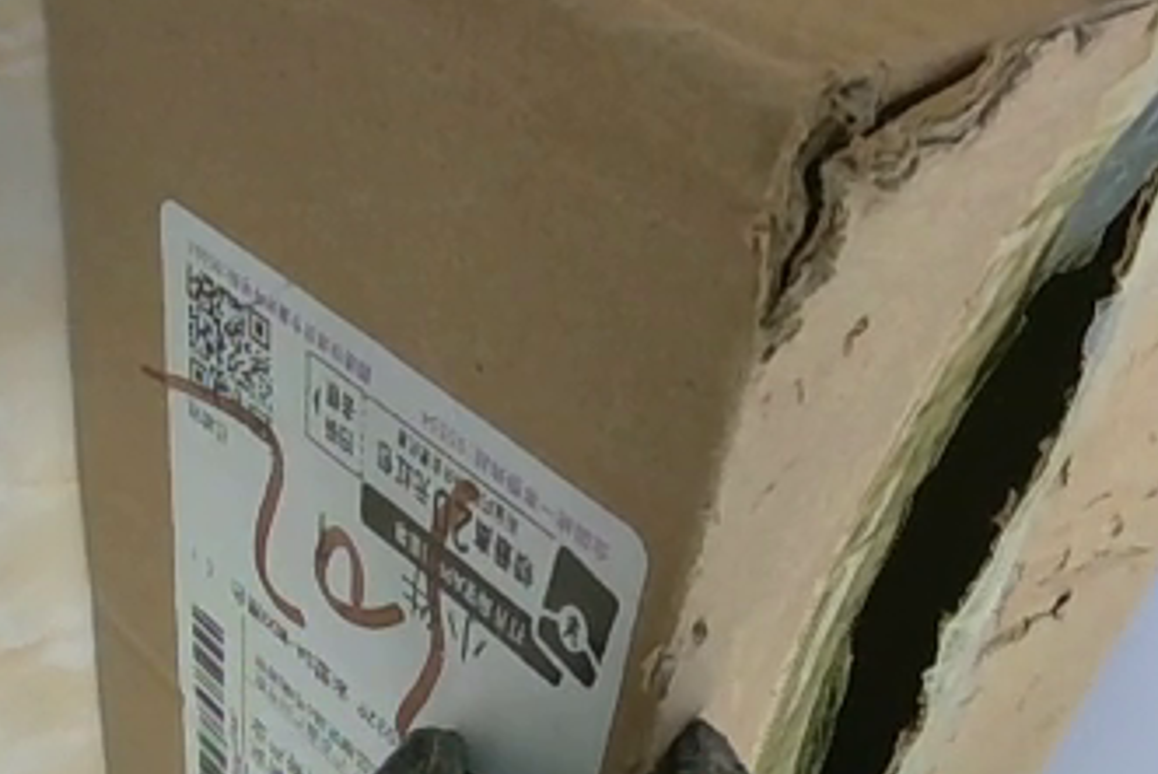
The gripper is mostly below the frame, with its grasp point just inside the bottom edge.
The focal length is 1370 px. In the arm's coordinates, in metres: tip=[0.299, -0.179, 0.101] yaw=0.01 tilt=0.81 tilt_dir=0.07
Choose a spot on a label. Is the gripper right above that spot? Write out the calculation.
Label: pixel (386, 572)
Spot straight below the gripper: (113, 405)
Error right in the image ≈ -0.005 m, ignoring height (the point only appears right of the landing spot because of the viewpoint)
Error up in the image ≈ 0.018 m, ignoring height (the point only appears below the landing spot because of the viewpoint)
Image right, in the arm's axes = (cos(yaw), sin(yaw)) = (cos(0.01), sin(0.01)) = (1.000, 0.010)
Image up, in the arm's axes = (-sin(yaw), cos(yaw)) = (-0.010, 1.000)
Move = error right × image right + error up × image up = -0.005 × (1.000, 0.010) + 0.018 × (-0.010, 1.000) = (-0.005, 0.018) m
New position = tip + move = (0.299, -0.179) + (-0.005, 0.018) = (0.294, -0.161) m
Length of the move = √((-0.005)² + 0.018²) = 0.019 m
Lined up (within 0.02 m)? 0.019 < 0.02, so yes
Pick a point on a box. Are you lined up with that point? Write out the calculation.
Box: pixel (659, 187)
Spot straight below the gripper: (113, 405)
Error right in the image ≈ 0.006 m
Error up in the image ≈ 0.069 m
Image right, in the arm's axes = (cos(yaw), sin(yaw)) = (cos(0.01), sin(0.01)) = (1.000, 0.010)
Image up, in the arm's axes = (-sin(yaw), cos(yaw)) = (-0.010, 1.000)
Move = error right × image right + error up × image up = 0.006 × (1.000, 0.010) + 0.069 × (-0.010, 1.000) = (0.005, 0.069) m
New position = tip + move = (0.299, -0.179) + (0.005, 0.069) = (0.304, -0.110) m
Length of the move = √(0.005² + 0.069²) = 0.069 m
Lined up (within 0.02 m)? 0.069 ≥ 0.02, so no
